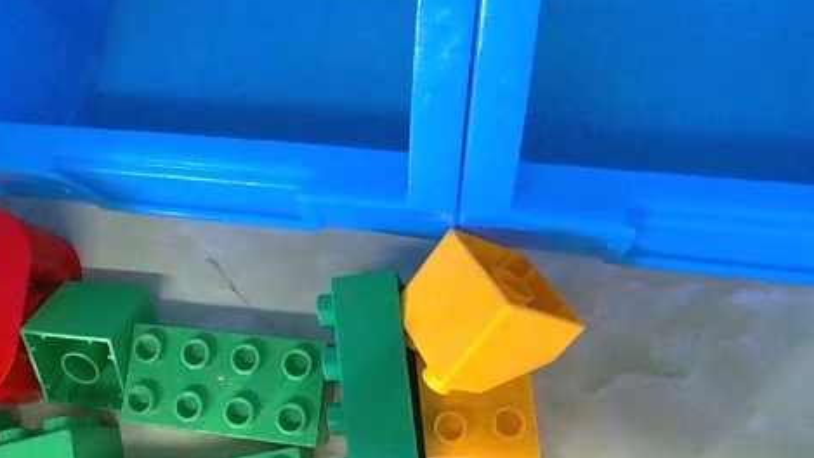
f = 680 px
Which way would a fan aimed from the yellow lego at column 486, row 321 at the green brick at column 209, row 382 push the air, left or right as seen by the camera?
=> Left
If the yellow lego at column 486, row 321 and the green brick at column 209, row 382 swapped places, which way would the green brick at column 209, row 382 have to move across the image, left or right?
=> Right
